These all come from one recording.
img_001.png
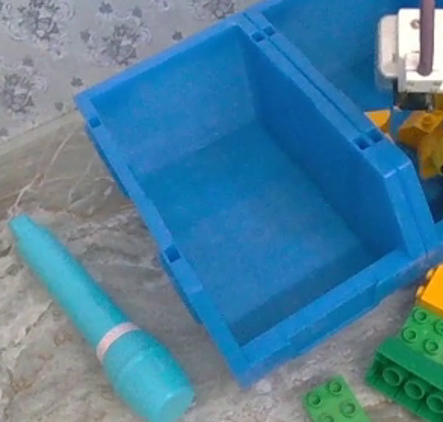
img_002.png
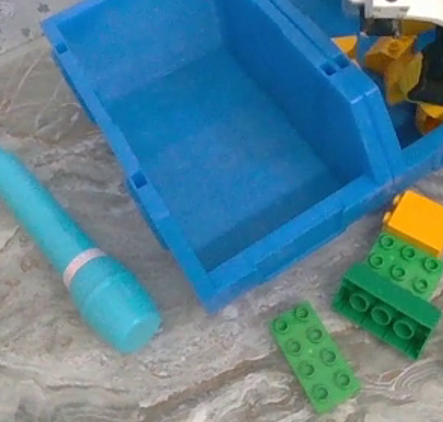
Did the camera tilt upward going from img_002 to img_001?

yes

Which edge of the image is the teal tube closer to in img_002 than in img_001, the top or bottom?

top

